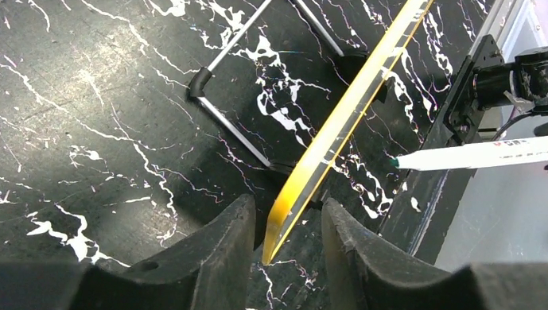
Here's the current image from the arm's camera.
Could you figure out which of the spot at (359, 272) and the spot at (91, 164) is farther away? Of the spot at (359, 272) and the spot at (91, 164), the one with the larger depth is the spot at (91, 164).
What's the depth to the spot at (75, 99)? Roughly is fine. The distance between the lens and the spot at (75, 99) is 10 inches.
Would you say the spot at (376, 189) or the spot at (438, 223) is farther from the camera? In terms of distance to the camera, between the spot at (376, 189) and the spot at (438, 223) the larger belongs to the spot at (438, 223).
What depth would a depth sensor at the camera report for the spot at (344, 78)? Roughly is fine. The picture puts the spot at (344, 78) at a depth of 15 inches.
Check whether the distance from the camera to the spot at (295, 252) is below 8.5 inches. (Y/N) N
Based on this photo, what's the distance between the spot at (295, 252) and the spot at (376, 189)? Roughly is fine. The distance separating the spot at (295, 252) and the spot at (376, 189) is roughly 5 inches.
